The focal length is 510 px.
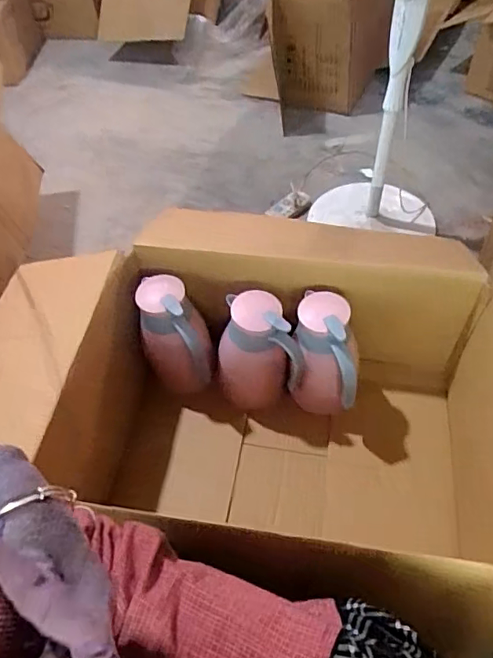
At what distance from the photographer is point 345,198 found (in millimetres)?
1617

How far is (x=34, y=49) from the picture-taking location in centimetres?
244.4

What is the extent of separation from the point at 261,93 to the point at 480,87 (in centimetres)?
84.5

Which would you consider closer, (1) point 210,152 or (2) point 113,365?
(2) point 113,365

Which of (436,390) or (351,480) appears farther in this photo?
(436,390)

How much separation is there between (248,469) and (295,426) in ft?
0.399

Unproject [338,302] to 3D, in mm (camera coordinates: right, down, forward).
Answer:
(155, -44, 859)

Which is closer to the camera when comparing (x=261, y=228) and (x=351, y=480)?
(x=351, y=480)

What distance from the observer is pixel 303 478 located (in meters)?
0.955

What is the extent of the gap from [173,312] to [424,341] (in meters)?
0.486

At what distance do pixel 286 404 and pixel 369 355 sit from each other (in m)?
0.216

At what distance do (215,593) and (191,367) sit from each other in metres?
0.521

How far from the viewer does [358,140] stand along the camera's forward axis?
1773 millimetres

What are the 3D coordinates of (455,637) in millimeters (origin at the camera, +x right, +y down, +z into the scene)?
(270, 397, 659)

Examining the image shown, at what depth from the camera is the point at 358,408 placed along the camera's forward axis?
989 millimetres

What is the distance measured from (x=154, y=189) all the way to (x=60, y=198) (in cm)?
31.9

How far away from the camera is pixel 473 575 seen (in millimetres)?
577

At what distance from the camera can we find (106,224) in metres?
1.652

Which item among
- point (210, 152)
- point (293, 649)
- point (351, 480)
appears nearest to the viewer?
point (293, 649)

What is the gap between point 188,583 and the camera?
459mm

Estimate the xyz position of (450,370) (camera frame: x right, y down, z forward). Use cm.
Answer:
(39.8, 8.1, 100.0)

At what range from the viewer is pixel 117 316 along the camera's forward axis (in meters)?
0.988

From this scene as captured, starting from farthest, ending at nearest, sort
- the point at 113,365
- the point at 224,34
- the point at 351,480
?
1. the point at 224,34
2. the point at 113,365
3. the point at 351,480
